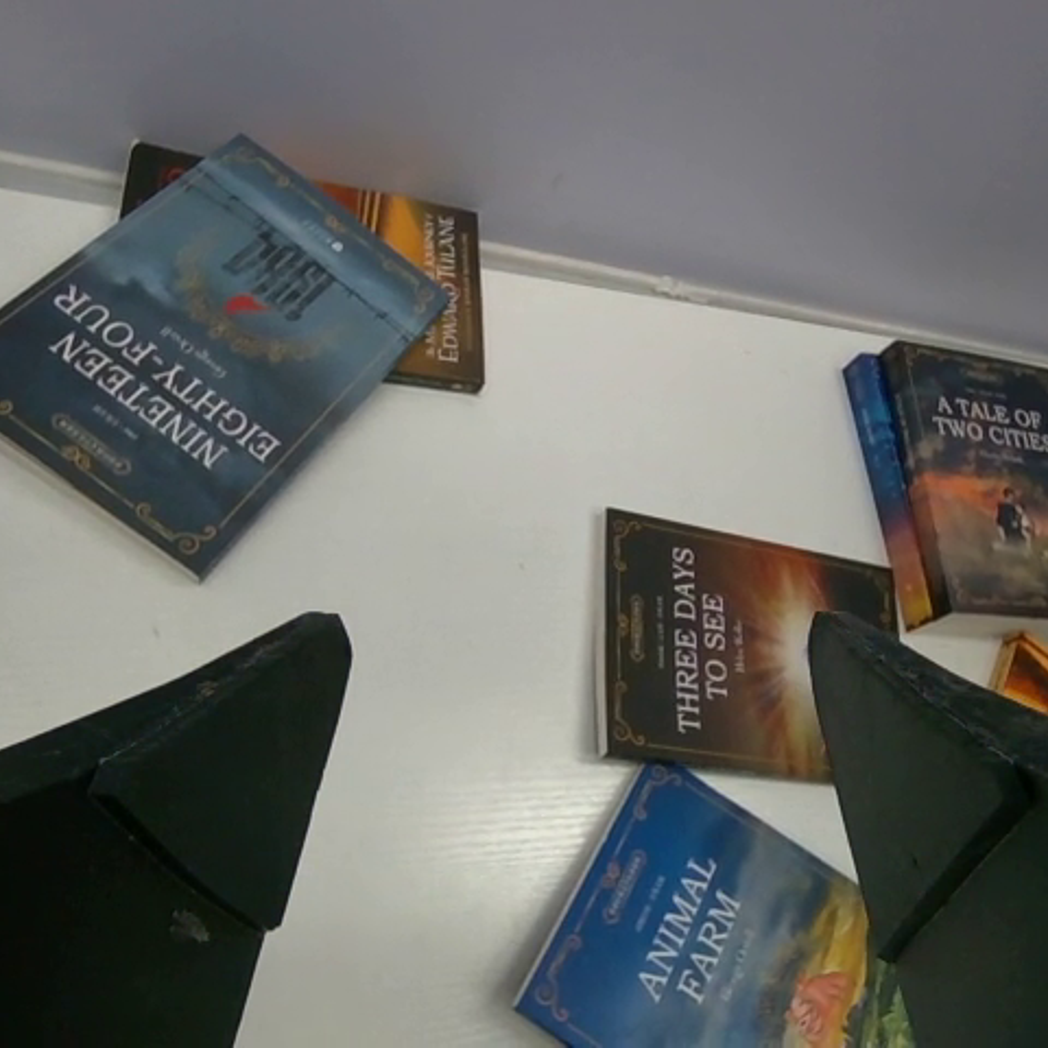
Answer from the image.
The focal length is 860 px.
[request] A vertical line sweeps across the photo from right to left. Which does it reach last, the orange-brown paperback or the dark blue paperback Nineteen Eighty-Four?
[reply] the dark blue paperback Nineteen Eighty-Four
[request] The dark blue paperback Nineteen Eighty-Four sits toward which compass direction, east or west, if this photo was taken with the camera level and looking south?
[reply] east
